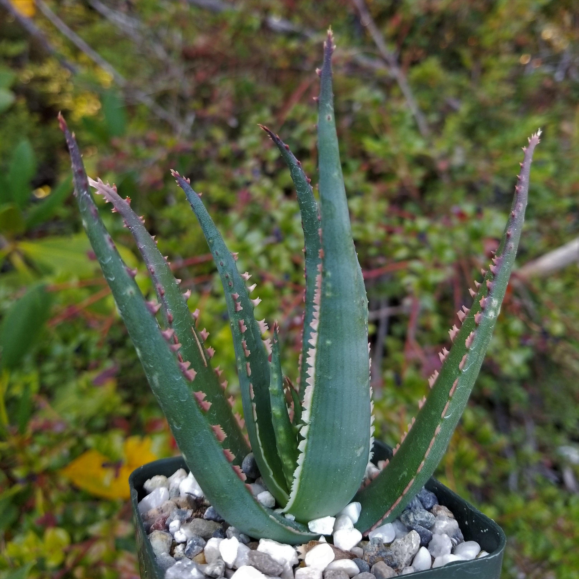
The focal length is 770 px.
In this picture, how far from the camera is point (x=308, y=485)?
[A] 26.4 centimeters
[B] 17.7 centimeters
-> B
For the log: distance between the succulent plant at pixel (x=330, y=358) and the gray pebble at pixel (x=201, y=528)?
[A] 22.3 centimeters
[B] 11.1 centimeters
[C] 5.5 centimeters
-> C
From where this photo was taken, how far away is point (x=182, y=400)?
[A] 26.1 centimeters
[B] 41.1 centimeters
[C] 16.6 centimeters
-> C
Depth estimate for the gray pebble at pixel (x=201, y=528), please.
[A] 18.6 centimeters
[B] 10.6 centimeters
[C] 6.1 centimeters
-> A
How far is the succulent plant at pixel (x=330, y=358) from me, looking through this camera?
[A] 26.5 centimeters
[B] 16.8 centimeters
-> B
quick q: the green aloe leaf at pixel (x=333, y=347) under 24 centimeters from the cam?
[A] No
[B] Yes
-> B
